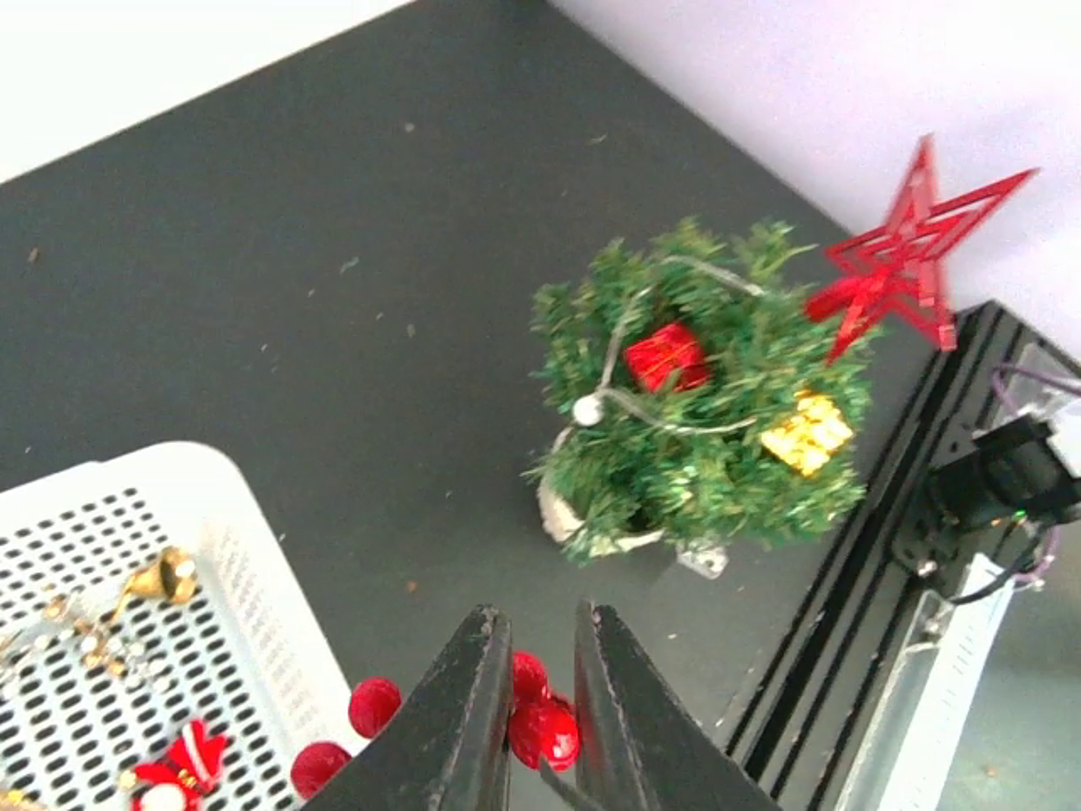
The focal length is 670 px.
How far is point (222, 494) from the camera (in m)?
0.372
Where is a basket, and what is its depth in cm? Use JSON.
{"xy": [245, 654], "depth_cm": 41.8}
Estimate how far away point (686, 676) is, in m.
0.497
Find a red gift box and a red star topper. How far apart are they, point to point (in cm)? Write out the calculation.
Red gift box: pixel (669, 350), depth ≈ 33.3 cm
Red star topper: pixel (890, 266), depth ≈ 24.4 cm
Offset in the image plane ≈ 6.9 cm
Depth offset = 33.3 − 24.4 = 8.9 cm
Straight-line distance = √(offset in the image plane² + depth offset²) = √(6.9² + 8.9²) = 11.3 cm
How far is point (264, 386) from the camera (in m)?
0.511
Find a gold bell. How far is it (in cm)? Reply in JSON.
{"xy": [166, 578], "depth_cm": 41.6}
